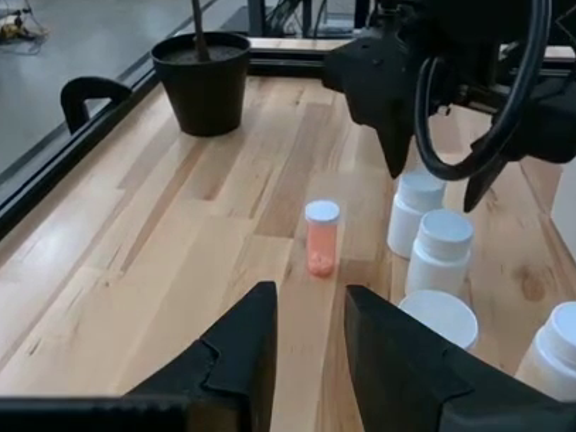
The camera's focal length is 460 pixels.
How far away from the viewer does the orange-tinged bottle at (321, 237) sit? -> 0.353 meters, roughly.
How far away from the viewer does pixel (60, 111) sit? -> 2.630 meters, roughly.
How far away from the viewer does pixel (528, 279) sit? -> 0.372 meters, roughly.
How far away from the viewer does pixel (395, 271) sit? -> 0.383 meters, roughly.
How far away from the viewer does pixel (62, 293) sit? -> 0.369 meters, roughly.
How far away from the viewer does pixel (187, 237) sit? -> 0.424 meters, roughly.
